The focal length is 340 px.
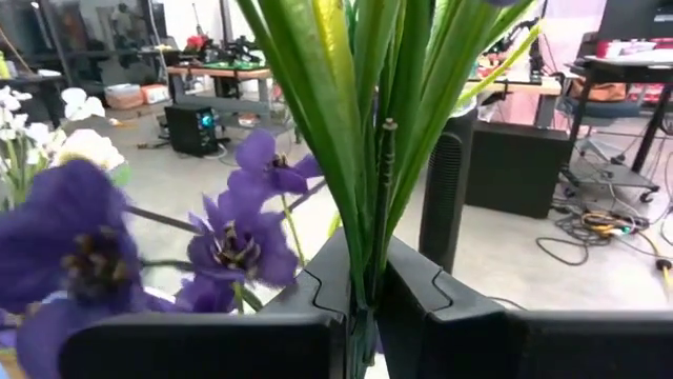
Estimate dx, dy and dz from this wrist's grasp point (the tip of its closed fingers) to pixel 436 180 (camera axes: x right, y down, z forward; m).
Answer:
(0.333, -0.037, 1.037)

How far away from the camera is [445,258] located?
127.0 cm

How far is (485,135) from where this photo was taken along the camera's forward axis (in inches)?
87.06

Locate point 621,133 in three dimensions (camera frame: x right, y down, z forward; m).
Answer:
(2.844, -0.521, 3.344)

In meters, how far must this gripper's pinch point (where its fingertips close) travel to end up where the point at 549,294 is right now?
1.975

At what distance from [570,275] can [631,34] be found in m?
1.604

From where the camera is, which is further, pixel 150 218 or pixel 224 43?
pixel 224 43

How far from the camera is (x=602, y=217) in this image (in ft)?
7.340

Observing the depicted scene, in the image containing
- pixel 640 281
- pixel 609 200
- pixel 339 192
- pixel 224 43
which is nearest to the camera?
pixel 339 192

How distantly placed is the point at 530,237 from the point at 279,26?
243.3cm

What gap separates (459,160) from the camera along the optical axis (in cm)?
108.5

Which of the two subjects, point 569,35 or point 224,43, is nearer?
point 569,35

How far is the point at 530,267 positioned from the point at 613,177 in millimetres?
1367

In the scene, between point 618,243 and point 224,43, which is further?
point 224,43

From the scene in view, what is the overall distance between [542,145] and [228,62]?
107.75 inches

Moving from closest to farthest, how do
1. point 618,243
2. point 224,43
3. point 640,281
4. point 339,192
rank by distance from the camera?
point 339,192
point 640,281
point 618,243
point 224,43

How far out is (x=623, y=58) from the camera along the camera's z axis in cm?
221.5

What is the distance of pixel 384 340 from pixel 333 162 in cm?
4.9

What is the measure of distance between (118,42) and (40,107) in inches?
50.83

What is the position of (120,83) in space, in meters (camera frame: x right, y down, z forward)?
(-2.856, -1.364, 4.526)

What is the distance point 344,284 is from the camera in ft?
0.226

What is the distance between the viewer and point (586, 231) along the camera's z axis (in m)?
2.172

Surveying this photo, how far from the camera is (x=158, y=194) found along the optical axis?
260.6cm

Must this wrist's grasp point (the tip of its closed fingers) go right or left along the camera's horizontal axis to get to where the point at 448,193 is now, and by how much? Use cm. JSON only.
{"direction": "right", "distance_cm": 37.3}

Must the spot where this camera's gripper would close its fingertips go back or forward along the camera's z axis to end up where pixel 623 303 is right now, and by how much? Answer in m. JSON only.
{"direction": "forward", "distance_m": 1.518}

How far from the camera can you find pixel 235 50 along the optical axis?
11.013 ft

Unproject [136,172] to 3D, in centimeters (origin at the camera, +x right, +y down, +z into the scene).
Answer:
(-172.9, -12.1, 296.5)
